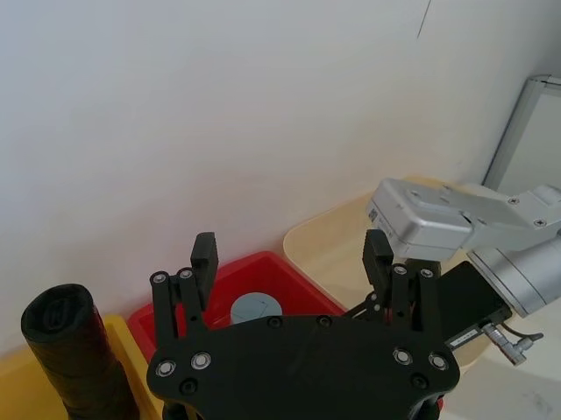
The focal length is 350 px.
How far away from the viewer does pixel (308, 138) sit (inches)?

16.6 in.

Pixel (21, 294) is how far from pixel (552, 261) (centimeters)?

36.1 cm.

